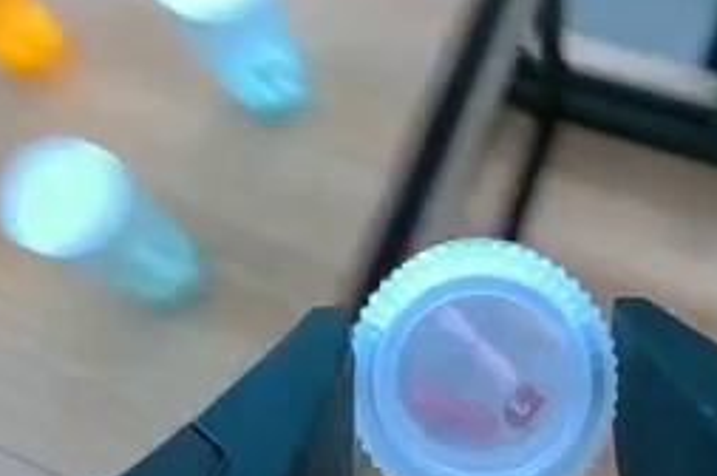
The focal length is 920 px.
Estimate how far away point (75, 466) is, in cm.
23.5
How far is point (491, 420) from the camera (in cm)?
10.5
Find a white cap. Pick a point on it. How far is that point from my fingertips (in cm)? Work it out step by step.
Where the fingertips would meet: pixel (489, 344), depth ≈ 10.9 cm
White cap: pixel (60, 185), depth ≈ 19.8 cm
Ahead = object depth − fingertip depth = 19.8 − 10.9 = 8.9 cm
Right of the fingertips ≈ -8.4 cm
Down from the fingertips ≈ -1.9 cm
Distance = √(ahead² + right² + down²) = √(8.9² + (-8.4)² + (-1.9)²) = 12.4 cm
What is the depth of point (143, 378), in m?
0.24
